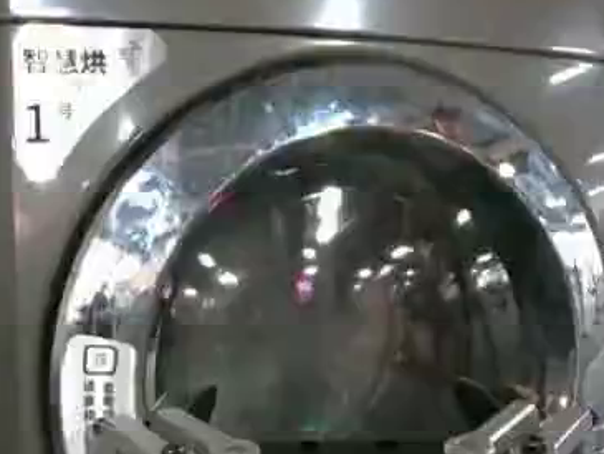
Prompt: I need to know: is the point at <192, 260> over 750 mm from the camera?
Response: no

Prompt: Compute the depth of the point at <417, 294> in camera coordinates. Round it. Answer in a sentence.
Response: Along the camera's viewing axis, the point at <417, 294> is 56 cm out.

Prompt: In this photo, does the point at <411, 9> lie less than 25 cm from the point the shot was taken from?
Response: no

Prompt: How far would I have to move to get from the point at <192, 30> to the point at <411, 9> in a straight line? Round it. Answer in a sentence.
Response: The actual distance between the point at <192, 30> and the point at <411, 9> is close to 21 cm.

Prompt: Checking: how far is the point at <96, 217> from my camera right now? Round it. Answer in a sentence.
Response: Seen from the camera, the point at <96, 217> lies at a depth of 46 cm.

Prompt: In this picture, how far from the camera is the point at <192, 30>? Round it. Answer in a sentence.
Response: The range from the camera to the point at <192, 30> is 49 cm.

